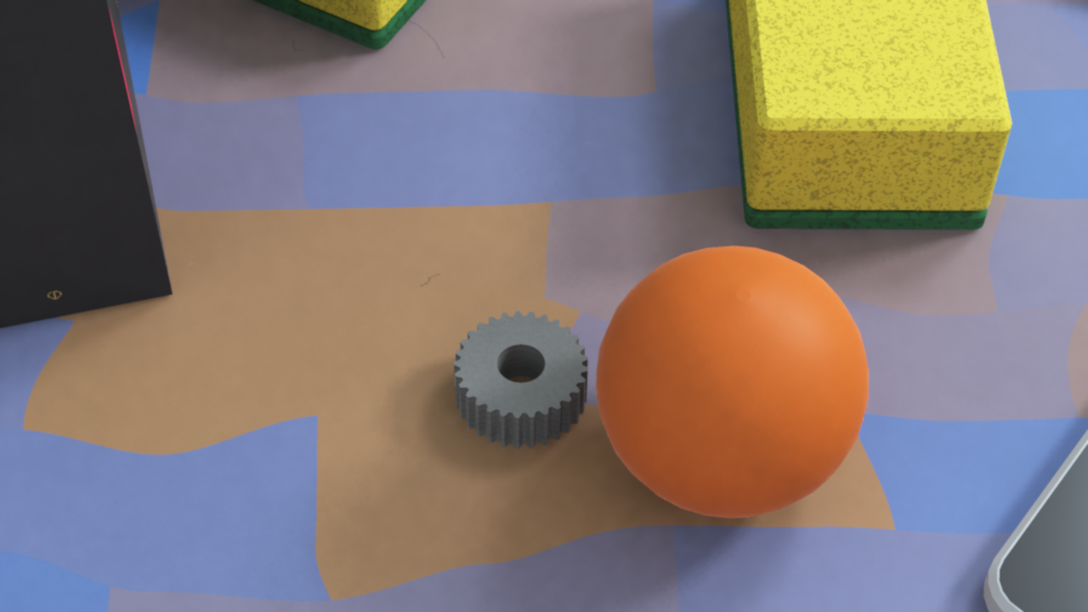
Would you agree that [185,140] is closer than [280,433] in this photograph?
No

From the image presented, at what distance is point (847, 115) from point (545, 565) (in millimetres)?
125

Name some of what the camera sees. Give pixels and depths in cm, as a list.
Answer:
- ball (732, 382): 37.4 cm

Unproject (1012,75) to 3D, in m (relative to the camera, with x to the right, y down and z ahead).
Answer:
(0.122, -0.060, 0.501)

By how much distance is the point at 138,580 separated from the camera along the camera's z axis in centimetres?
40.3

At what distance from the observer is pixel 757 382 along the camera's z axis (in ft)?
1.226

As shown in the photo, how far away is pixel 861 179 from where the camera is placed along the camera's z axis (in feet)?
1.482

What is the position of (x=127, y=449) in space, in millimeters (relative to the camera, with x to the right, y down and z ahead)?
(-92, 32, 424)

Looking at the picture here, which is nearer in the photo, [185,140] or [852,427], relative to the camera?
[852,427]

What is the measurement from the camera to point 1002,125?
43.9 centimetres

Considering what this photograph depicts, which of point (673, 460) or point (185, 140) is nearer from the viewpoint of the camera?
point (673, 460)

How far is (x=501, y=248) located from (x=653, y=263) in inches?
1.45

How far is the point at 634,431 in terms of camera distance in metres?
0.386

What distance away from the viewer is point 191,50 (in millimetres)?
504

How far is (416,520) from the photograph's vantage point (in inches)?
16.28

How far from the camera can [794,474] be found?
38.3 cm

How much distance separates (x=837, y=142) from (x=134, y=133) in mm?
158

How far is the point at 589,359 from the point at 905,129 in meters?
0.089
